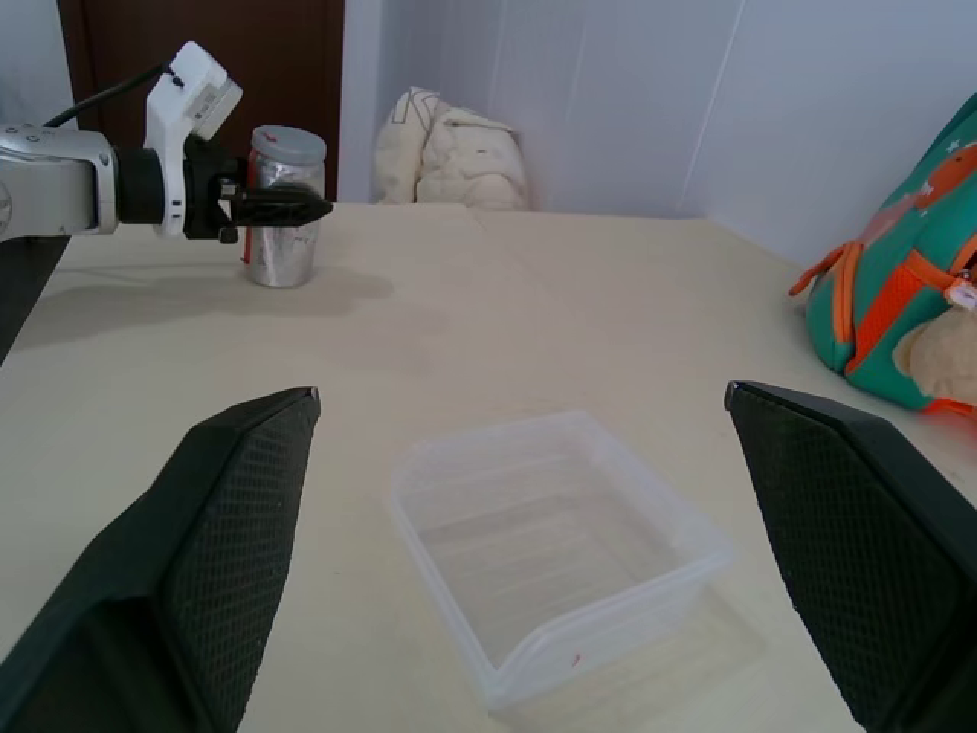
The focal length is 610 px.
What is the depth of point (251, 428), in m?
0.08
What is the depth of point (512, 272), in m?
0.58
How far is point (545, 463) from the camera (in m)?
0.32
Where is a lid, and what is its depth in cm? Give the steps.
Pixel: (293, 145)
Opposite edges: (252, 136), (326, 154)
Apparent span = sqrt((326 - 252)**2 + (154 - 136)**2) = 76 px
Physical span ~ 5.1 cm
Depth = focal length * physical span / apparent span = 610 * 5.1 / 76 = 40.9 cm
